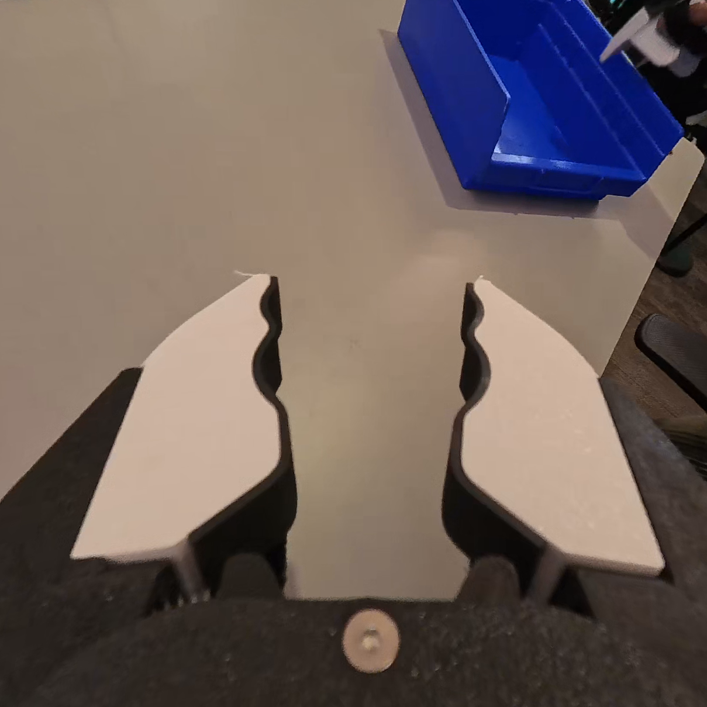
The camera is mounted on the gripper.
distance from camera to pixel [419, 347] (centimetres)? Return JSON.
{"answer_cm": 34.5}
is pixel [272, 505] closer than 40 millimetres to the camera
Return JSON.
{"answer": false}
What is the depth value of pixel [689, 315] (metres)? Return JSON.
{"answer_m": 1.676}
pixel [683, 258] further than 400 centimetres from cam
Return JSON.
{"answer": false}
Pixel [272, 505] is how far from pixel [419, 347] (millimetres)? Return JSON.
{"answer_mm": 281}
